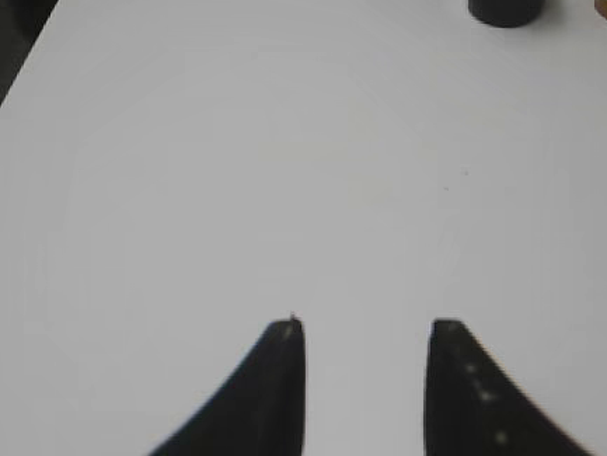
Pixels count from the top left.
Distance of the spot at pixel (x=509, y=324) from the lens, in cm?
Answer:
The camera is 36.0 centimeters from the spot at pixel (x=509, y=324).
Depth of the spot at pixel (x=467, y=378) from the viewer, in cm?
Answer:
9.6 centimeters.
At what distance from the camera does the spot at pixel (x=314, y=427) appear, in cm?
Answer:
About 34.0 centimeters.
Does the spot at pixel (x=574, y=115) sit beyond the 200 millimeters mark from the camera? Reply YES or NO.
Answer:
YES
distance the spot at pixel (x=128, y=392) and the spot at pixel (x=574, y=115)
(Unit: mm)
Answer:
325 millimeters or so.
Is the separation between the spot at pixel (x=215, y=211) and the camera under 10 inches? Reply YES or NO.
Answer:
NO
